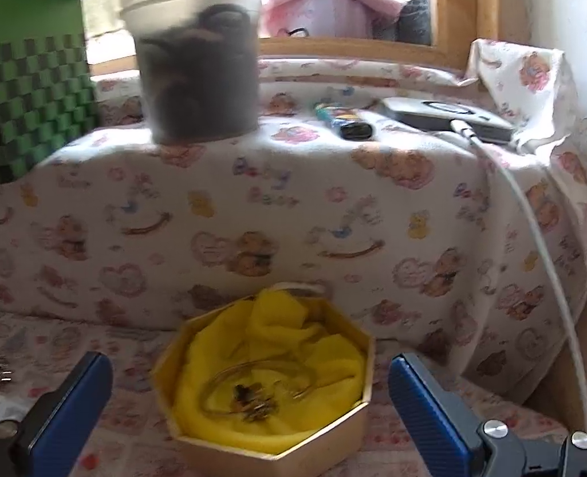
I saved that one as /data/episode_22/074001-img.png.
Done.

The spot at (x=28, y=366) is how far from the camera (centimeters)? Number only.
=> 20.4
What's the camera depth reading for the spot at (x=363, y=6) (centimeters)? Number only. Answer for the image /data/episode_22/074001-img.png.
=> 32.4
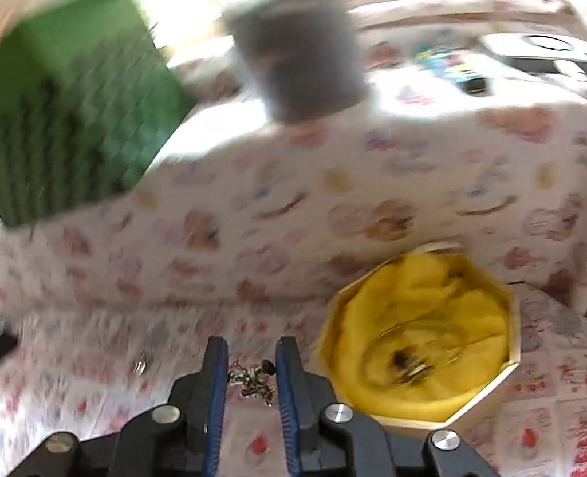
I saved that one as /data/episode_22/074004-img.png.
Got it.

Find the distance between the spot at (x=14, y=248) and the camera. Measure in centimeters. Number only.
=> 30.0
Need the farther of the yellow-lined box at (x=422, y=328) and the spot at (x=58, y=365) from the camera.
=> spot at (x=58, y=365)
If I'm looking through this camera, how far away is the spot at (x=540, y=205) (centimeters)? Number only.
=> 18.3
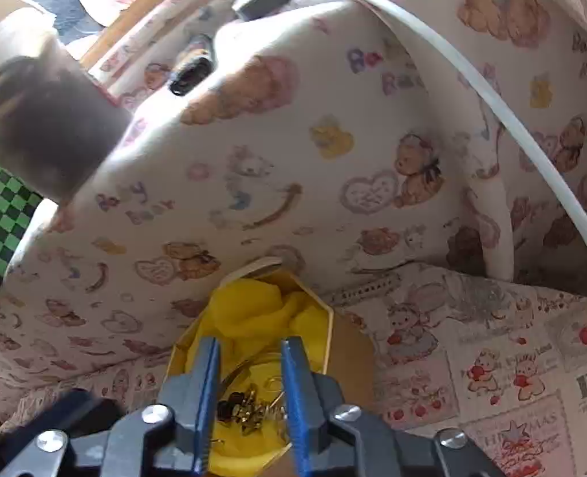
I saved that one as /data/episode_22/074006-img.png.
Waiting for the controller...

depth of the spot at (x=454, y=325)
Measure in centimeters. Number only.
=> 16.8
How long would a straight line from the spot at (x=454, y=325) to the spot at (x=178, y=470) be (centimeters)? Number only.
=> 15.4
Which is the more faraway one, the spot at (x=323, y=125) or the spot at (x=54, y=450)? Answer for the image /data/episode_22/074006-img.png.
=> spot at (x=323, y=125)
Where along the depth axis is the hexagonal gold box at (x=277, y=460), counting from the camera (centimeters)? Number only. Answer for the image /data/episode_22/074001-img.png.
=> 12.5
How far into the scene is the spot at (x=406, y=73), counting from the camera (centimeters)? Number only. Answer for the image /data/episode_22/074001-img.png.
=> 26.8
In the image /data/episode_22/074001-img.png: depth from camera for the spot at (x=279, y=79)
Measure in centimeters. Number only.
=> 26.8
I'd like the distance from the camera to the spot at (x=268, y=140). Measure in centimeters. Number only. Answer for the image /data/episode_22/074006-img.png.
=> 13.7
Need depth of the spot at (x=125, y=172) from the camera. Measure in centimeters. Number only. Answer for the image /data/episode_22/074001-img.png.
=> 19.2
